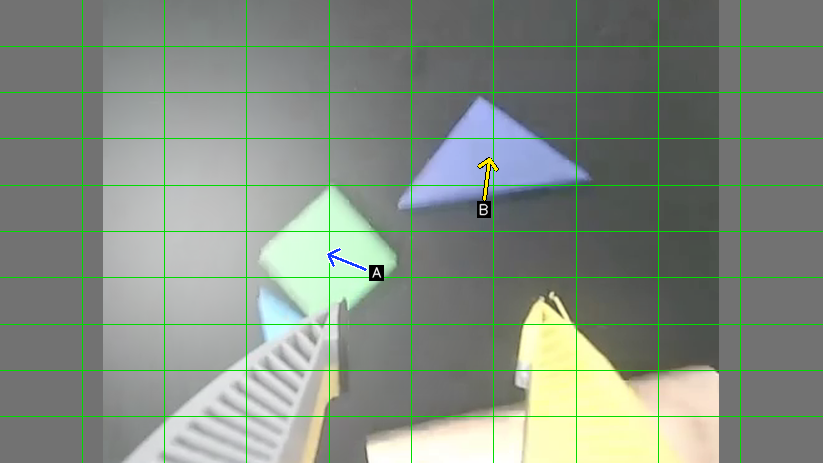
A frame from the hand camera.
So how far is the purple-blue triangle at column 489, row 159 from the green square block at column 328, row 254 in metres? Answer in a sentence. A straight line from the purple-blue triangle at column 489, row 159 to the green square block at column 328, row 254 would be 0.066 meters long.
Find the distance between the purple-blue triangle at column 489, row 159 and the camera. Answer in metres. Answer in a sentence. The scene depth at the purple-blue triangle at column 489, row 159 is 0.200 meters.
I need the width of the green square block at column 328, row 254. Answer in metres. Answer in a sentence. Side to side, the width of the green square block at column 328, row 254 is about 0.039 meters.
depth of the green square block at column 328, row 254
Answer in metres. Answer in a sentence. The depth of the green square block at column 328, row 254 is 0.198 meters.
